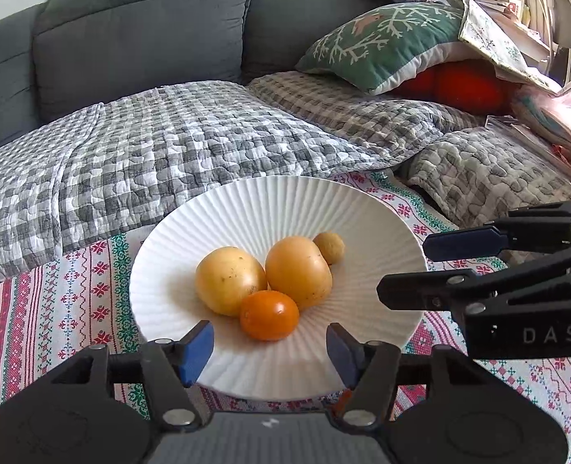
the surface at (485, 392) or the surface at (285, 250) farther away: The surface at (285, 250).
depth at the surface at (463, 380): 7 centimeters.
white ribbed plate position in the image: (279, 207)
pale yellow fruit position in the image: (231, 280)
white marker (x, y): Not in view.
pixel of the larger golden-yellow fruit: (298, 273)
